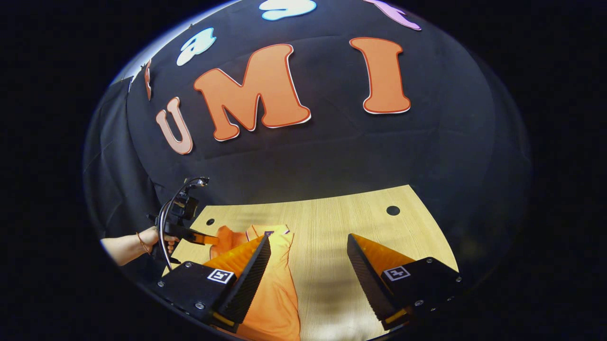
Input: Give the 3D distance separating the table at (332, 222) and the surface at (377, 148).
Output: 329 mm
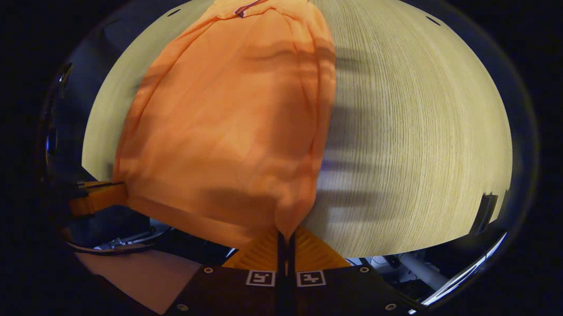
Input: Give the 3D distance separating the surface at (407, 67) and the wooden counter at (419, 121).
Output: 80 mm
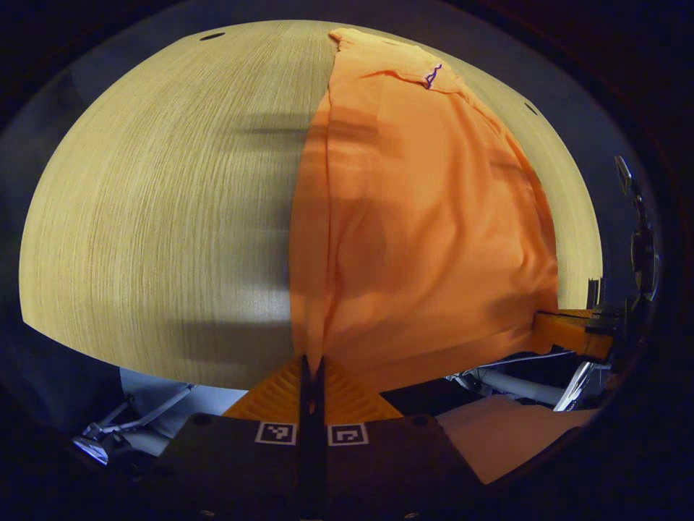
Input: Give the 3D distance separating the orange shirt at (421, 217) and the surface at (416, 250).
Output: 31 mm
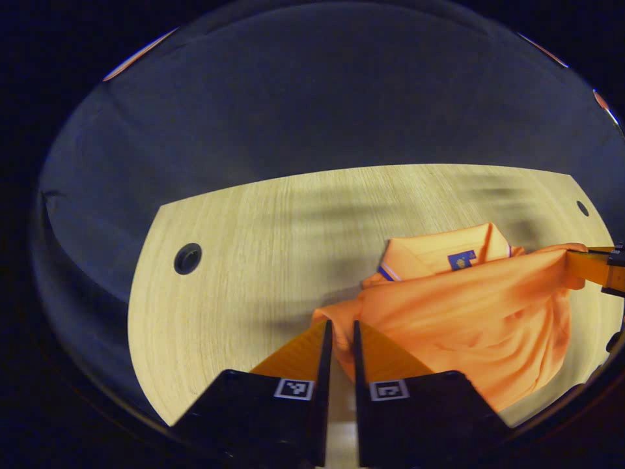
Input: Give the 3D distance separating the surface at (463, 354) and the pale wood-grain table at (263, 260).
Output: 241 mm
